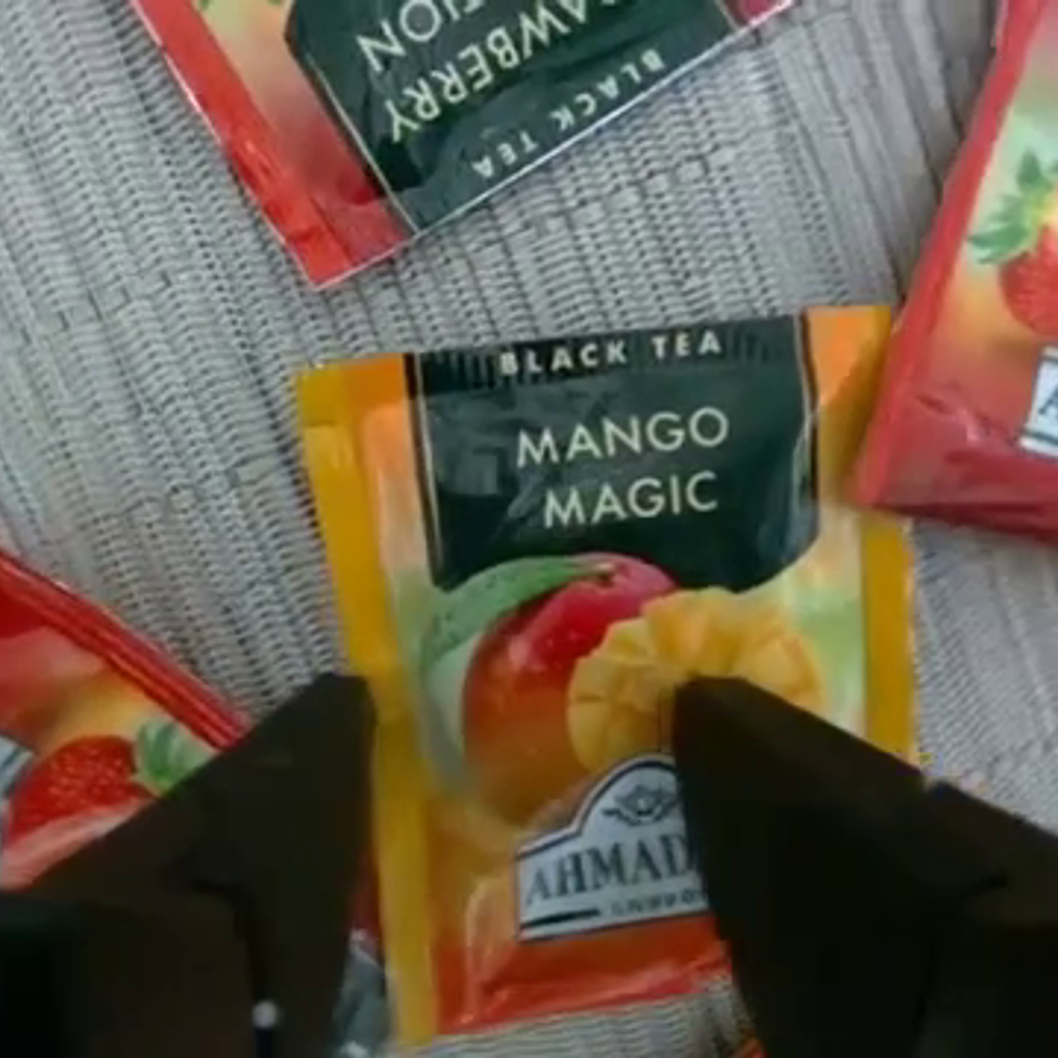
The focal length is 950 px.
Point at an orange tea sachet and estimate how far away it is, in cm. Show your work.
Pixel: (598, 542)
Edge pixels: (590, 337), (659, 995)
Apparent size = sqrt((659 - 590)**2 + (995 - 337)**2) = 662 px
Actual size ~ 6.9 cm
Distance from the camera = focal length * actual size / apparent size = 950 * 6.9 / 662 = 9.9 cm
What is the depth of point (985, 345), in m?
0.094
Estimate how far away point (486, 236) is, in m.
0.095
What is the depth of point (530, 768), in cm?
9.7
